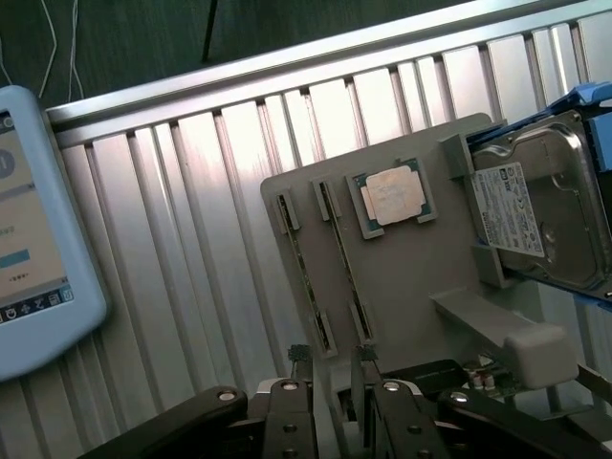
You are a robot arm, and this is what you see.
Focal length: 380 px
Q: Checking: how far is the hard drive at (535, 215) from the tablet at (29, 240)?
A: 0.378m
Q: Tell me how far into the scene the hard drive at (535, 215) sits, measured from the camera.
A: 0.229m
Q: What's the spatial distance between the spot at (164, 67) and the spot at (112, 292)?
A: 1.005m
